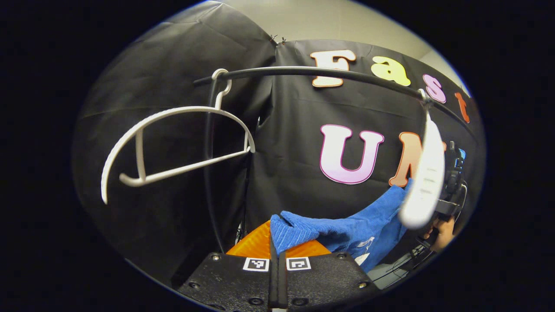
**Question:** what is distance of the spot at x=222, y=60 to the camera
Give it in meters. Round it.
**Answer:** About 0.34 meters from the camera.

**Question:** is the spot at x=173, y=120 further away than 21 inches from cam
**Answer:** no

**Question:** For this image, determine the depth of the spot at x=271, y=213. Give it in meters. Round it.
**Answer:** I'd estimate 0.75 meters.

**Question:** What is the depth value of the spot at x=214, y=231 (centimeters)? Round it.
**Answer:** Somewhere near 25 centimeters.

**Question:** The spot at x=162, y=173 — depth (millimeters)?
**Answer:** 118 millimeters from the camera.

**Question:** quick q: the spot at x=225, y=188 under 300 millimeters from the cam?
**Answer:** no

